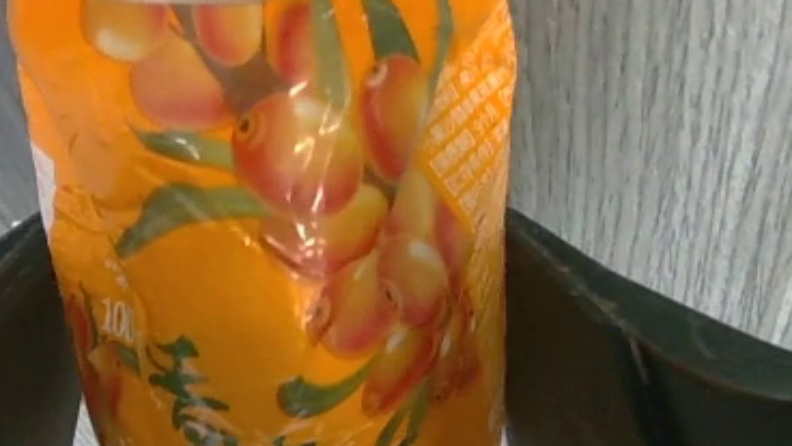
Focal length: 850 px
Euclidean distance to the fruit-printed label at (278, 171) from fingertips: 7.0 cm
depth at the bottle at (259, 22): 7.9 cm
